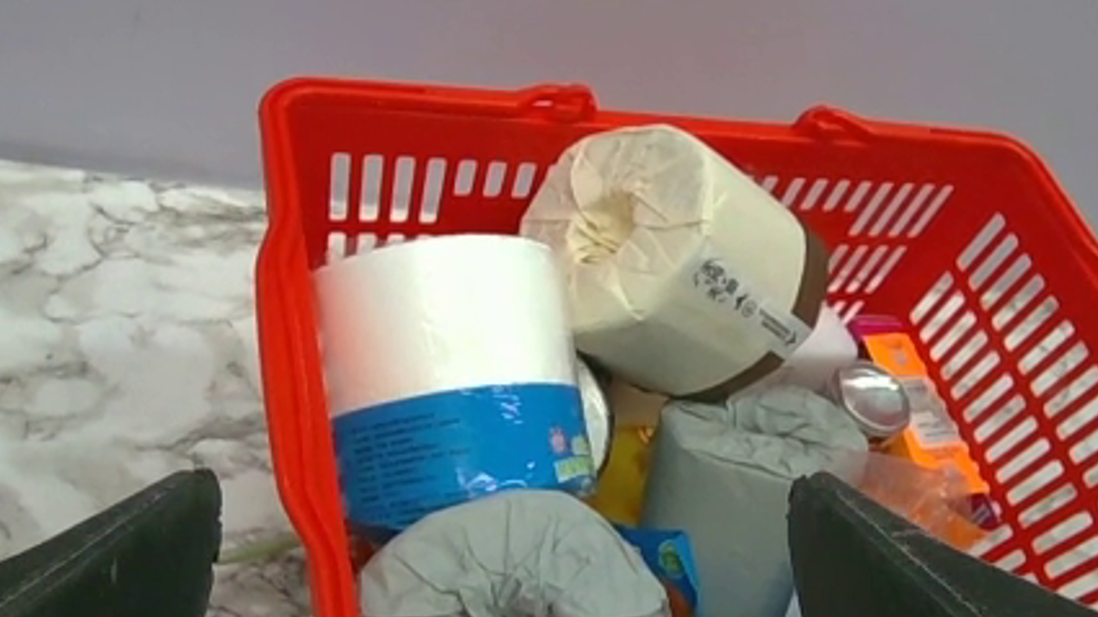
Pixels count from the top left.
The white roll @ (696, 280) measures 14.7 cm across.
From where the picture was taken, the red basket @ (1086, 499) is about 54.3 cm away.
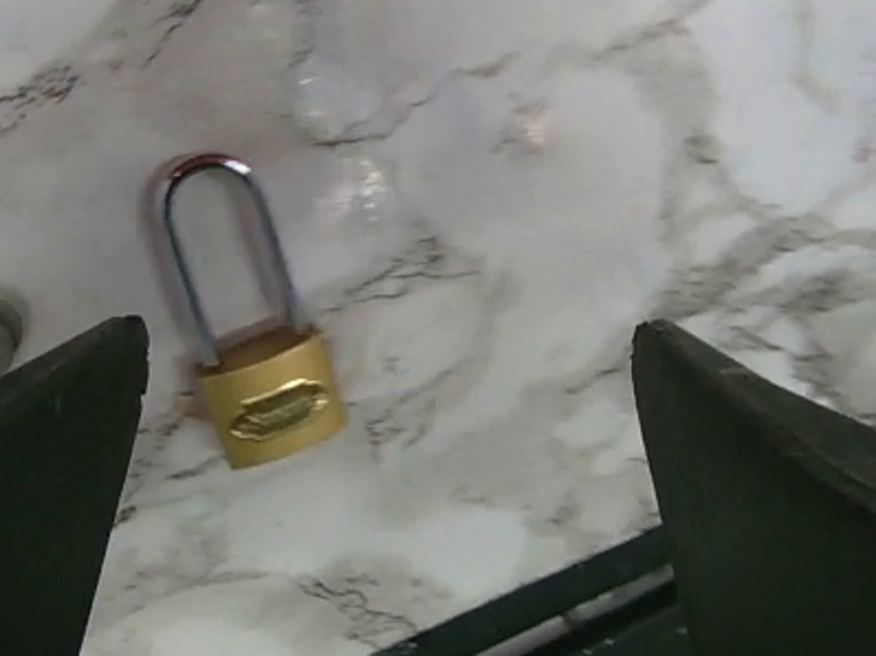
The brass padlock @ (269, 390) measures 2.4 cm across.
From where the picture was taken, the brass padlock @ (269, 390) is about 19.7 cm away.
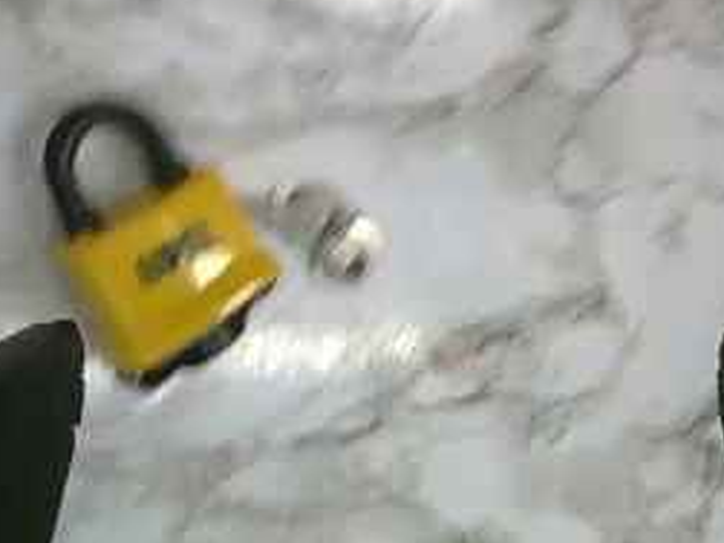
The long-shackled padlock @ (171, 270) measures 4.4 cm across.
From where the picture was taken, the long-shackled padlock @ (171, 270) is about 27.8 cm away.
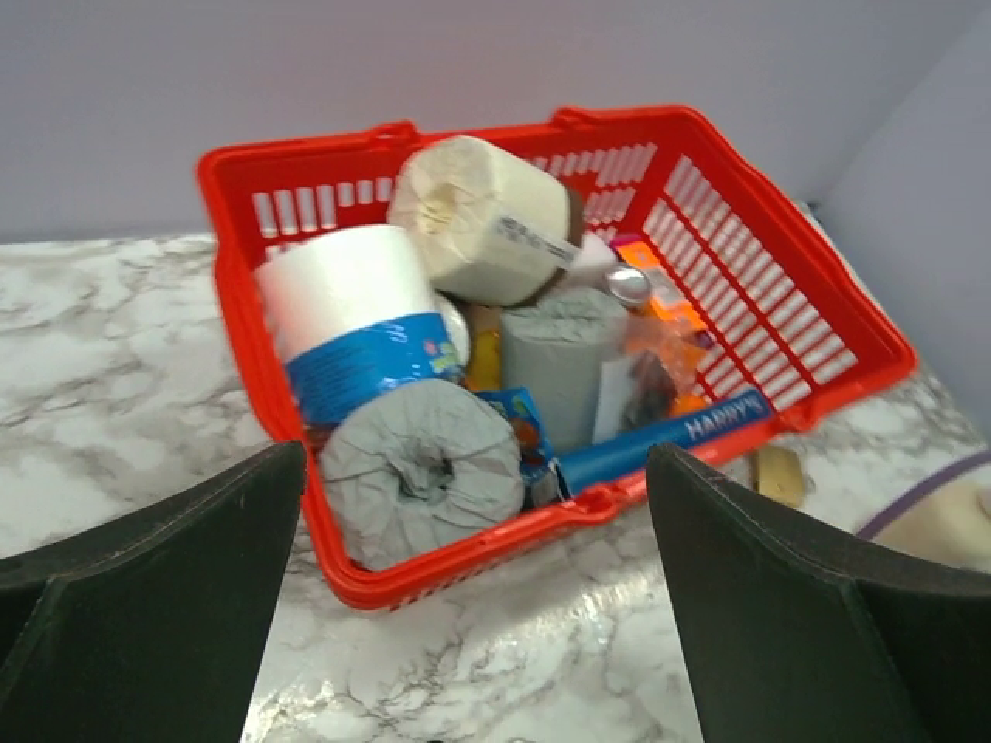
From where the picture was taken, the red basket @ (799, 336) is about 51.8 cm away.
